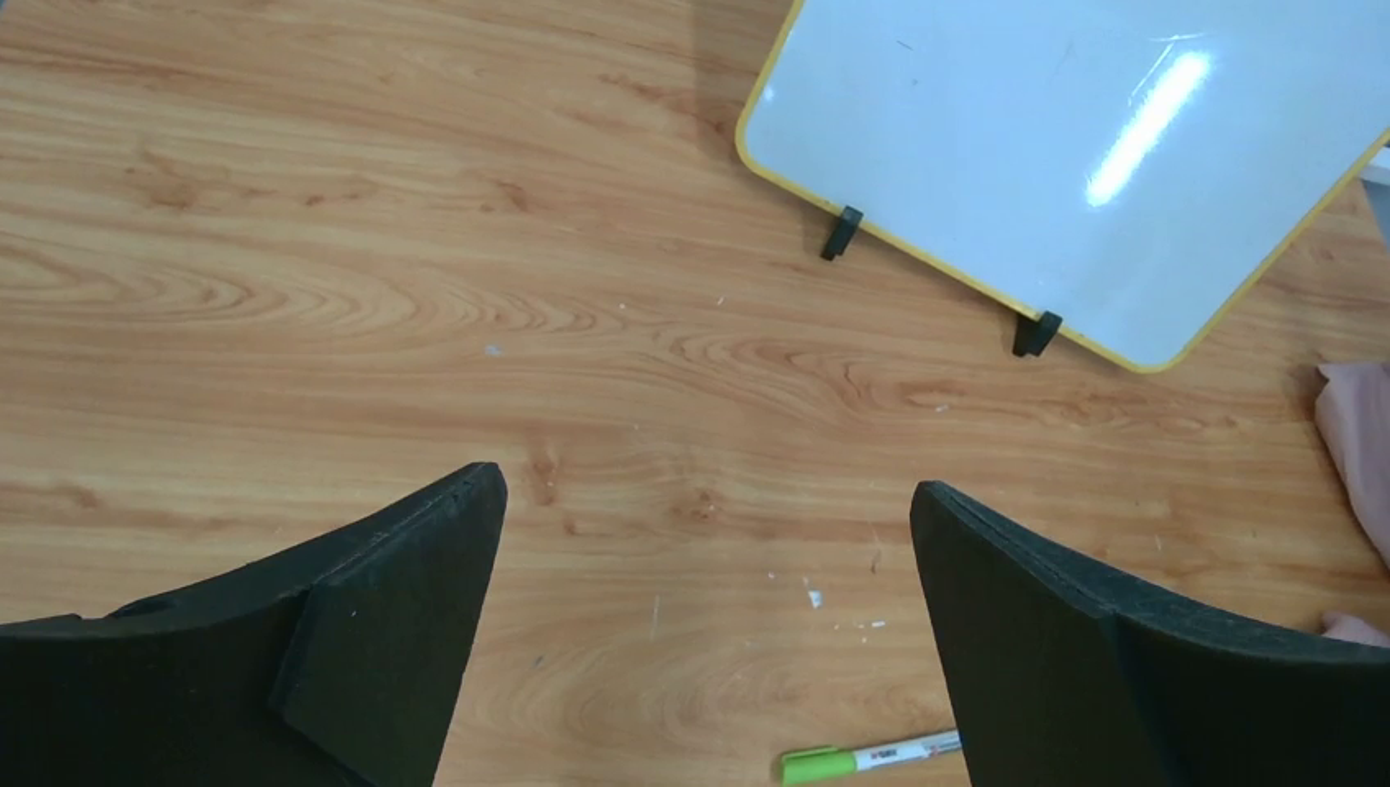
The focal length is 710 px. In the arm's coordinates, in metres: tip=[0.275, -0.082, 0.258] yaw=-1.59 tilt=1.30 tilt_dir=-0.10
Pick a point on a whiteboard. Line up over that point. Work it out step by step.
Whiteboard: pixel (1049, 138)
Going straight down, the gripper lands at: (580, 620)
Offset right in the image ~ 0.250 m
Offset up in the image ~ 0.284 m
Image right, in the arm's axes = (cos(yaw), sin(yaw)) = (cos(-1.59), sin(-1.59)) = (-0.019, -1.000)
Image up, in the arm's axes = (-sin(yaw), cos(yaw)) = (1.000, -0.019)
Move = offset right * image right + offset up * image up = 0.250 * (-0.019, -1.000) + 0.284 * (1.000, -0.019) = (0.279, -0.255) m
Goal = tip + move = (0.275, -0.082) + (0.279, -0.255) = (0.554, -0.337) m
Distance to move = sqrt(0.279**2 + (-0.255)**2) = 0.378 m
Lined up before moving (within 0.02 m)? 0.378 >= 0.02, so no
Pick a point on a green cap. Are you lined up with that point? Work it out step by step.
Green cap: pixel (813, 758)
Going straight down, the gripper lands at: (580, 620)
Offset right in the image ~ 0.126 m
Offset up in the image ~ -0.065 m
Image right, in the arm's axes = (cos(yaw), sin(yaw)) = (cos(-1.59), sin(-1.59)) = (-0.019, -1.000)
Image up, in the arm's axes = (-sin(yaw), cos(yaw)) = (1.000, -0.019)
Move = offset right * image right + offset up * image up = 0.126 * (-0.019, -1.000) + (-0.065) * (1.000, -0.019) = (-0.067, -0.125) m
Goal = tip + move = (0.275, -0.082) + (-0.067, -0.125) = (0.208, -0.207) m
Distance to move = sqrt((-0.067)**2 + (-0.125)**2) = 0.142 m
Lined up (within 0.02 m)? 0.142 >= 0.02, so no
